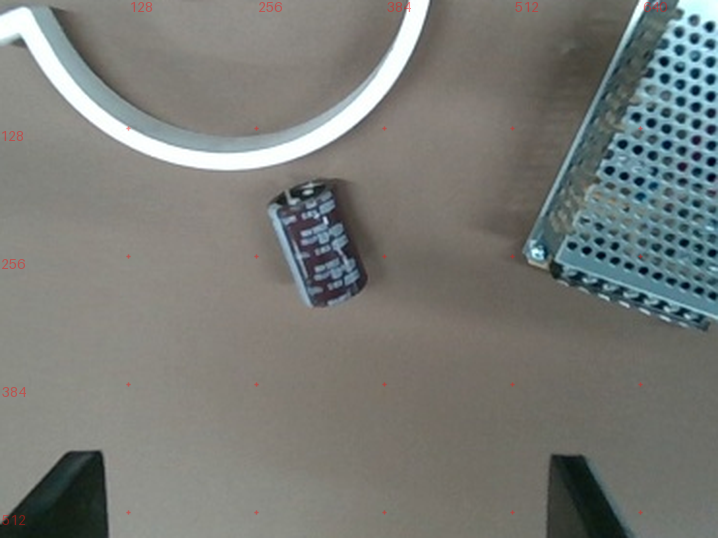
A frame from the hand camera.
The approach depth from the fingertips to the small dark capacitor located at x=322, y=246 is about 0.149 m.
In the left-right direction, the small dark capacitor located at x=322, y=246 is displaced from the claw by 0.011 m left.
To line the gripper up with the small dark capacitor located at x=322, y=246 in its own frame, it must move 0.035 m up.
